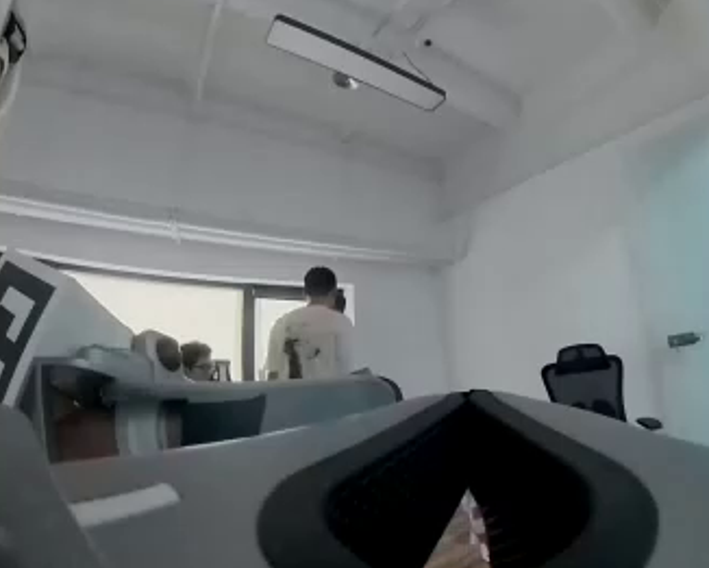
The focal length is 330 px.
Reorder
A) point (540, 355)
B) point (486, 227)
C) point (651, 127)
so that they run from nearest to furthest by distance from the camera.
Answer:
point (651, 127)
point (540, 355)
point (486, 227)

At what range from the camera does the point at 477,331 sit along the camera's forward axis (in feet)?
9.893

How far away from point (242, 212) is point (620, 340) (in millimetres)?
3146

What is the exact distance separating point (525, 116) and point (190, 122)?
10.286ft

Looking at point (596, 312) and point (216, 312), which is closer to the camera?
point (596, 312)

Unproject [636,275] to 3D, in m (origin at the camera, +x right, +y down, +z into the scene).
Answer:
(1.800, 0.002, 1.612)

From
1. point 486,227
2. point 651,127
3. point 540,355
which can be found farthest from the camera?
point 486,227

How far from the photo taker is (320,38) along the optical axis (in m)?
1.612

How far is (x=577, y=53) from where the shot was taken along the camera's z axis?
192.8 centimetres

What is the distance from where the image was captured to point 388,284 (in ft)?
11.378

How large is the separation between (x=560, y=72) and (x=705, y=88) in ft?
4.543

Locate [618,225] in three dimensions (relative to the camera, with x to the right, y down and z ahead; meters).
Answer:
(1.784, -0.369, 1.725)

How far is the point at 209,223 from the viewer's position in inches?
92.99

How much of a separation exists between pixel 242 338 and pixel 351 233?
1.378 m

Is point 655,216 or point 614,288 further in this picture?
point 614,288

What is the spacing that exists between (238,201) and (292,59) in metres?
1.263

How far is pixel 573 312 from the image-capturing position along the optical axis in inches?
81.69

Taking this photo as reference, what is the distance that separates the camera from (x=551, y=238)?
2.268 m

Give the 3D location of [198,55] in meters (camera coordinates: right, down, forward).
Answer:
(-1.430, -1.780, 2.423)

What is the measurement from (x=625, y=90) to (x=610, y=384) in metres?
2.204

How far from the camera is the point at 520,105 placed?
2598 mm

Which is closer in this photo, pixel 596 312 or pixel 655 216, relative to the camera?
pixel 655 216

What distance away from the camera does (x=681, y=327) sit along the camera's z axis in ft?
4.341
